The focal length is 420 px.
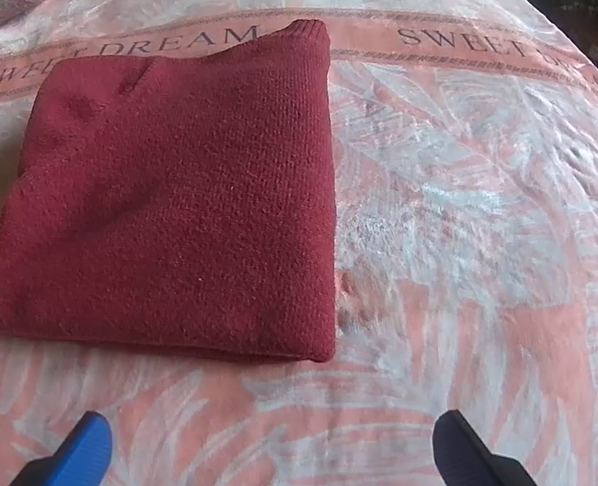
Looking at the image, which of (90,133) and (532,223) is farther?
(532,223)

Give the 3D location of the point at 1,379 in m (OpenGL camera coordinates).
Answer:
(-0.209, -0.088, -0.227)

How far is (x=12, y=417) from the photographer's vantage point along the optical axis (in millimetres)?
212

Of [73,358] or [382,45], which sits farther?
[382,45]

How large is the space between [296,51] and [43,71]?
0.35 m

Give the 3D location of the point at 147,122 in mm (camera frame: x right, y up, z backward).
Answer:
(-106, 89, -279)

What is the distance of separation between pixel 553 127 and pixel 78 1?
765 millimetres

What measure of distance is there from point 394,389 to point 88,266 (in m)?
0.19

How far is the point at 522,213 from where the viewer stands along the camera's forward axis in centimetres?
31.0

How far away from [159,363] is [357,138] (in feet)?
0.78

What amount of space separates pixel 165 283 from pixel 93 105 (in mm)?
169

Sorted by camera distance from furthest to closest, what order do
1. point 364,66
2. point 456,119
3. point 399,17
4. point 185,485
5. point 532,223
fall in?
1. point 399,17
2. point 364,66
3. point 456,119
4. point 532,223
5. point 185,485

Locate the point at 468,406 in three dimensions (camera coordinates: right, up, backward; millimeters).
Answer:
(103, -94, -222)

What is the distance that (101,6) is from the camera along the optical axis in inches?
22.05

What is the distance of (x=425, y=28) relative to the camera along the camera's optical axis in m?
0.48

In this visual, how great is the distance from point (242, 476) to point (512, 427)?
16.5 cm

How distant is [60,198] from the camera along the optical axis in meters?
0.24

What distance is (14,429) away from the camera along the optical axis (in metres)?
0.21

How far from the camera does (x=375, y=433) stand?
0.699 ft

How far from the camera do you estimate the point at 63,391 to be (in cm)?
22.5

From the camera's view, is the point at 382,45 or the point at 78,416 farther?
the point at 382,45

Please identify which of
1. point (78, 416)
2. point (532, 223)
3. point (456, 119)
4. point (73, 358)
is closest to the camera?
point (78, 416)

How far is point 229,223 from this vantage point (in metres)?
0.23
